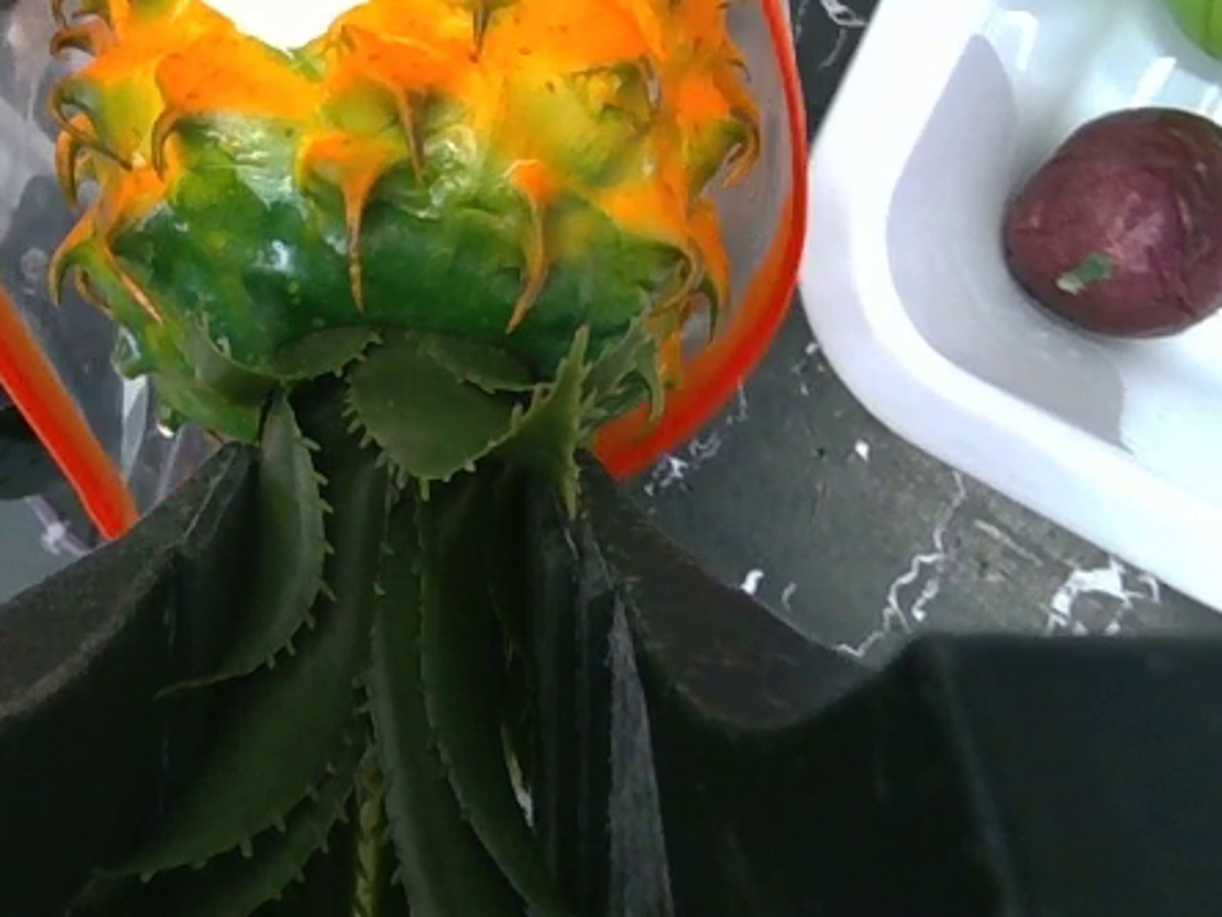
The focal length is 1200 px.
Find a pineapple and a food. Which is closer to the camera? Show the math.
Pineapple: pixel (392, 166), depth ≈ 12.7 cm
Food: pixel (1129, 216), depth ≈ 27.0 cm
Compare the depths: 12.7 < 27.0
Answer: pineapple
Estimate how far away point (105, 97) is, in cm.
13.8
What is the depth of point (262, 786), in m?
0.094
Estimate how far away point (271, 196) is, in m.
0.129
